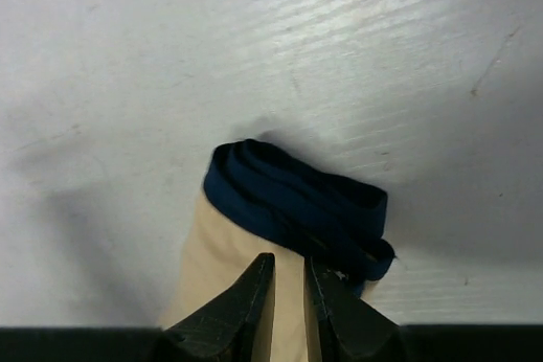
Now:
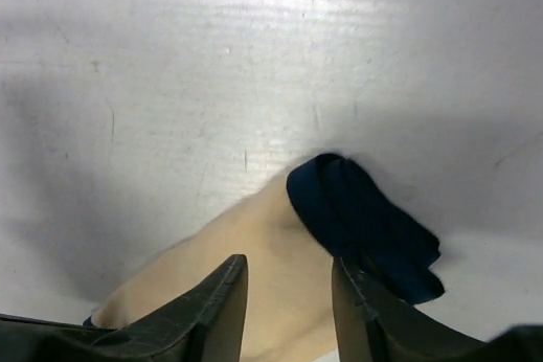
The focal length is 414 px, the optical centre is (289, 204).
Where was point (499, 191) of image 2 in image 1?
[485, 122]
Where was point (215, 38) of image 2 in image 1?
[150, 64]
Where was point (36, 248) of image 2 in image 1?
[92, 309]
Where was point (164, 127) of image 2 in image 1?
[143, 164]
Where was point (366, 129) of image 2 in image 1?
[312, 101]
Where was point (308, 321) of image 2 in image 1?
hidden
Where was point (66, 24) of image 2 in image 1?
[45, 99]
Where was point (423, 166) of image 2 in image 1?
[386, 122]
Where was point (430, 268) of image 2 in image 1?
moved
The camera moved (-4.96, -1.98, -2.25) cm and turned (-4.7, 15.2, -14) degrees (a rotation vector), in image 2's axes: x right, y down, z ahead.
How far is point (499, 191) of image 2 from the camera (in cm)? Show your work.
Match in image 1: (485, 122)
Lens distortion: small
With the camera's turn undone = (485, 122) rotated by (4.7, -15.2, 14) degrees = (382, 129)
Disparity in x = 382 - 499 = -117 px
Pixels from centre = 382 - 289 = 93 px
Depth = (focal length * move right - pixels from centre * move ahead) / disparity = (414 * (-4.96) - 93 * (-2.25)) / (-117) = (-2053.44 - (-209.25)) / (-117) = -1844.19 / (-117) = 15.8 cm
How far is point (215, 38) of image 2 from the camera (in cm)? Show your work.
Match in image 1: (150, 64)
Lens distortion: small
With the camera's turn undone = (150, 64) rotated by (4.7, -15.2, 14) degrees = (57, -46)
Disparity in x = 57 - 215 = -158 px
Pixels from centre = 57 - 289 = -232 px
Depth = (focal length * move right - pixels from centre * move ahead) / disparity = (414 * (-4.96) - (-232) * (-2.25)) / (-158) = (-2053.44 - 522) / (-158) = -2575.44 / (-158) = 16.3 cm
